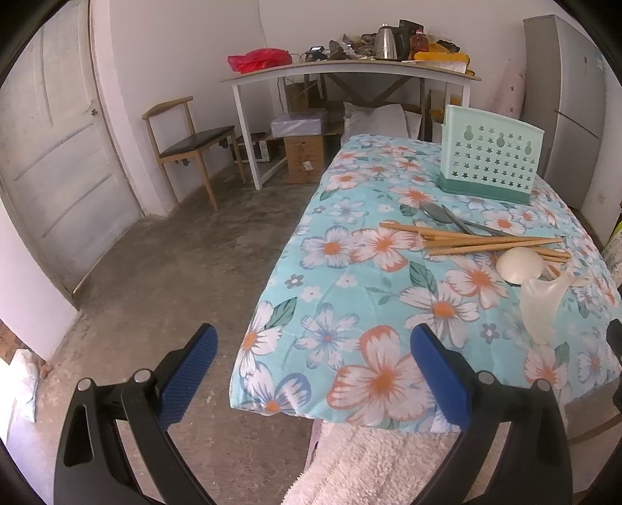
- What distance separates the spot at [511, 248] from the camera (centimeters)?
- 19.6 cm or so.
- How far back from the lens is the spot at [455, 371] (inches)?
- Roughly 2.6 in.
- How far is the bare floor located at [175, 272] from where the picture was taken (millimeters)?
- 955 mm or so.
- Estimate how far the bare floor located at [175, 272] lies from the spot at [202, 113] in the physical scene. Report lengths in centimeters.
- About 119.4 cm, straight-line.
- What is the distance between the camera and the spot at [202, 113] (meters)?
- Approximately 1.350 m.
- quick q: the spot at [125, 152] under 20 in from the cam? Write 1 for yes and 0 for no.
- 0
